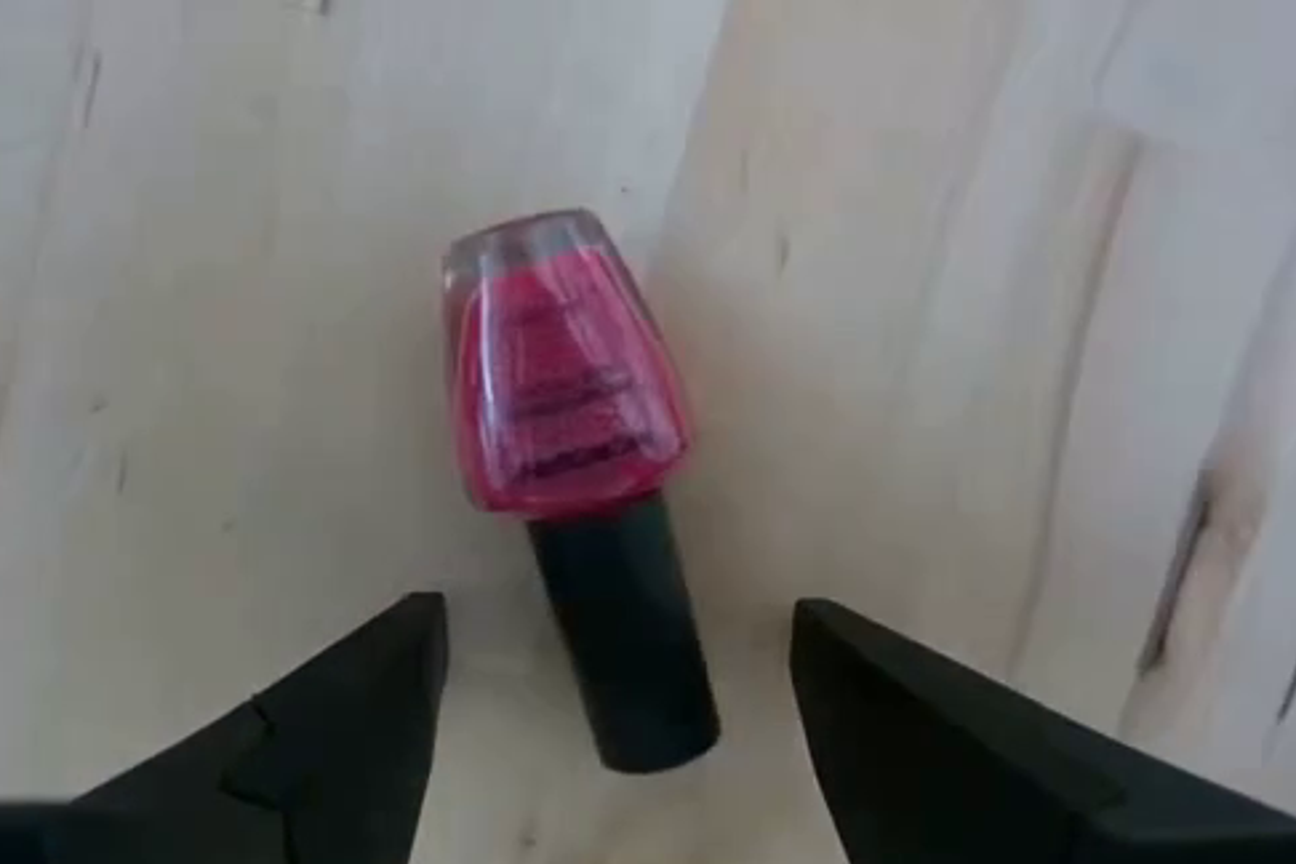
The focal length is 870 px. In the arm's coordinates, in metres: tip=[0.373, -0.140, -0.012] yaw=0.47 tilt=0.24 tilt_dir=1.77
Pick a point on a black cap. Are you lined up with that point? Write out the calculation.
Black cap: at (636, 641)
Spot straight below the gripper: (623, 628)
Error right in the picture ≈ -0.001 m
Error up in the picture ≈ 0.002 m
Picture right, in the arm's axes = (cos(yaw), sin(yaw)) = (cos(0.47), sin(0.47)) = (0.892, 0.453)
Picture up, in the arm's axes = (-sin(yaw), cos(yaw)) = (-0.453, 0.892)
Move = error right * picture right + error up * picture up = -0.001 * (0.892, 0.453) + 0.002 * (-0.453, 0.892) = (-0.002, 0.001) m
Target = tip + move = (0.373, -0.140) + (-0.002, 0.001) = (0.371, -0.139) m
Distance to move = sqrt((-0.002)^2 + 0.001^2) = 0.002 m
Lined up (within 0.02 m)? 0.002 < 0.02, so yes
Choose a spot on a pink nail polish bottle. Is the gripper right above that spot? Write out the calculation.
Pink nail polish bottle: at (569, 398)
Spot straight below the gripper: (623, 628)
Error right in the picture ≈ -0.009 m
Error up in the picture ≈ 0.029 m
Picture right, in the arm's axes = (cos(yaw), sin(yaw)) = (cos(0.47), sin(0.47)) = (0.892, 0.453)
Picture up, in the arm's axes = (-sin(yaw), cos(yaw)) = (-0.453, 0.892)
Move = error right * picture right + error up * picture up = -0.009 * (0.892, 0.453) + 0.029 * (-0.453, 0.892) = (-0.021, 0.022) m
Target = tip + move = (0.373, -0.140) + (-0.021, 0.022) = (0.352, -0.118) m
Distance to move = sqrt((-0.021)^2 + 0.022^2) = 0.030 m
Lined up (within 0.02 m)? 0.030 >= 0.02, so no
